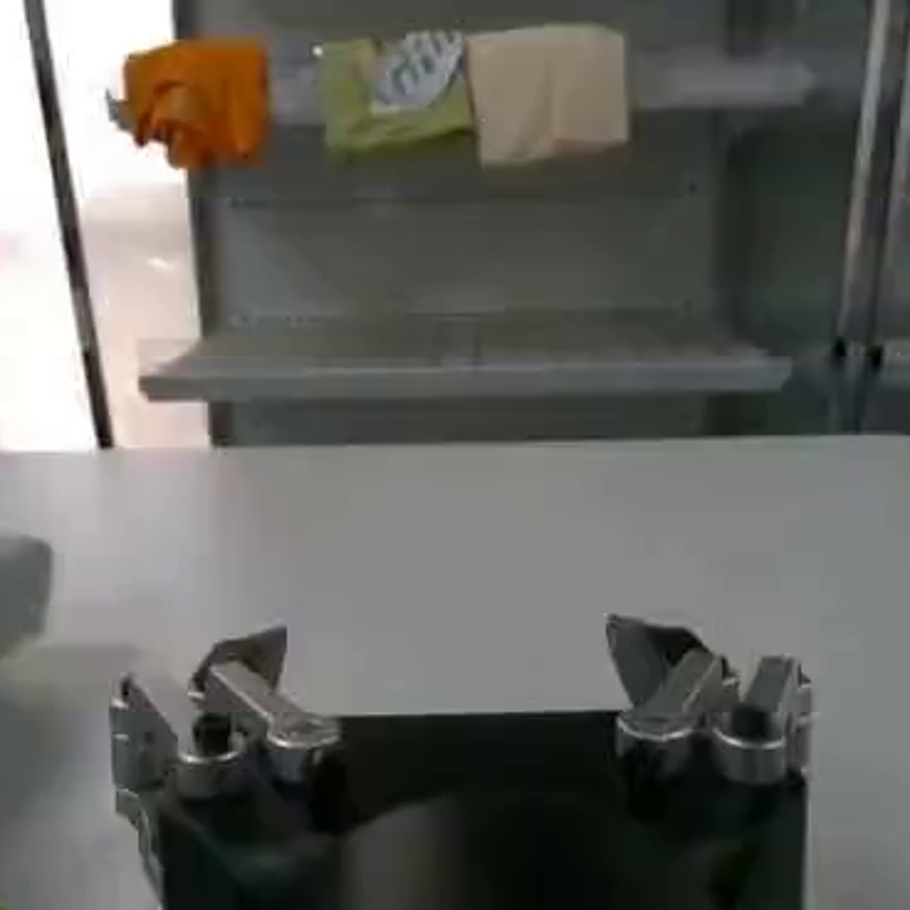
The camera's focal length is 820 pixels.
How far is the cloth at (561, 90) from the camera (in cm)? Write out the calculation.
Actual span: about 18.8 cm
Endpoints: (474, 101), (626, 83)
Span in pixels = sqrt((626 - 474)^2 + (101 - 83)^2) = 153 px
Distance = focal length * actual span / span in pixels = 820 * 18.8 / 153 = 100.8 cm
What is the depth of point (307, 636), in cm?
36.1
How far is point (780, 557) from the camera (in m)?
0.415
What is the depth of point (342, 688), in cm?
32.2
